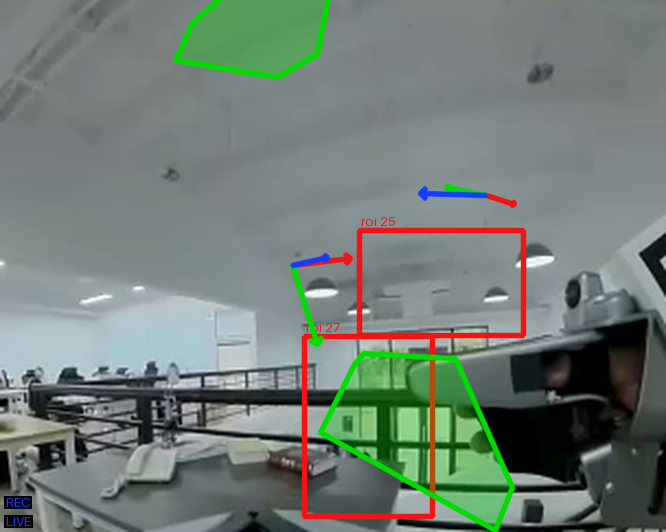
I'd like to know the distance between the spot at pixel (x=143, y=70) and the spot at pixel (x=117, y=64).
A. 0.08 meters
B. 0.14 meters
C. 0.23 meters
C.
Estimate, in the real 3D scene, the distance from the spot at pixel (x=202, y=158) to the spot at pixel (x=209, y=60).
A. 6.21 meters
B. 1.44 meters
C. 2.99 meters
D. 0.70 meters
B.
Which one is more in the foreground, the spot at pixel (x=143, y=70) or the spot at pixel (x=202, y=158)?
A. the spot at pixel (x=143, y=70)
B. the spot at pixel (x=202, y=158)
A.
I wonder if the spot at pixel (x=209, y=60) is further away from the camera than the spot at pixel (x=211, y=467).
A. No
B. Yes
B.
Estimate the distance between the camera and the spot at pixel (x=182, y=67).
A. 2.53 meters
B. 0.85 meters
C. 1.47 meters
A.
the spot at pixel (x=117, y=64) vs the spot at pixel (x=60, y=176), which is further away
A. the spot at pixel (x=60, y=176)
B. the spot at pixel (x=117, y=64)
A.
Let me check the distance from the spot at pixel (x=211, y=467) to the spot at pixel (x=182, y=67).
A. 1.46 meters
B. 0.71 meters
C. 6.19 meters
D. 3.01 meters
D.
